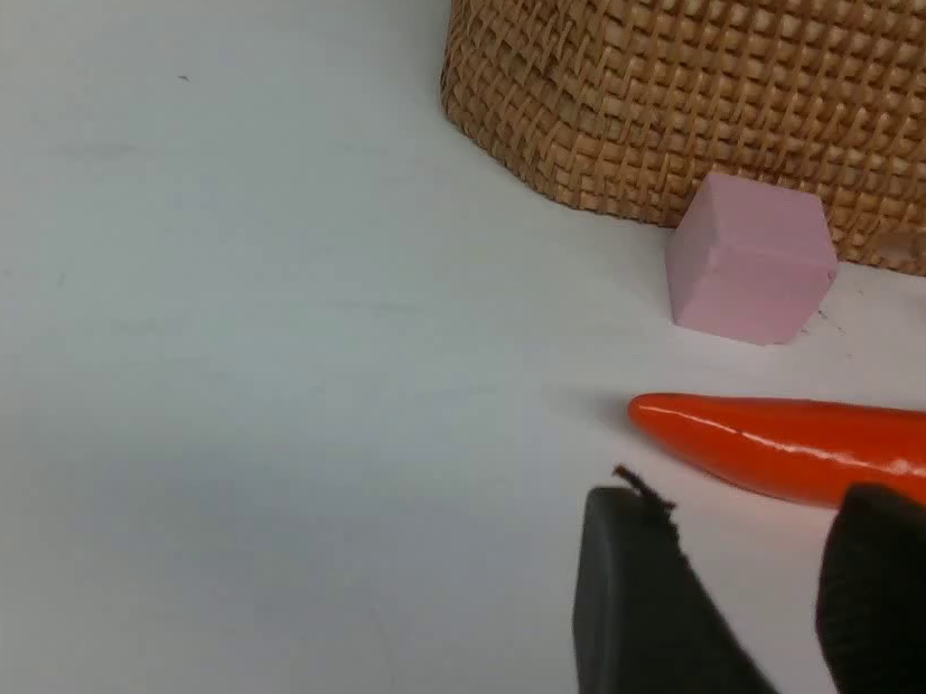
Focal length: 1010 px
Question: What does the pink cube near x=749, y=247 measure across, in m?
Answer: approx. 0.050 m

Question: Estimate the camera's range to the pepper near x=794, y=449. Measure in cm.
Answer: approx. 25.3 cm

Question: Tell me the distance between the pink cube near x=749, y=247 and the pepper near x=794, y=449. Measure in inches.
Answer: approx. 2.4 in

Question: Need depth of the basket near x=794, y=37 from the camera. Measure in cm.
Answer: approx. 28.8 cm

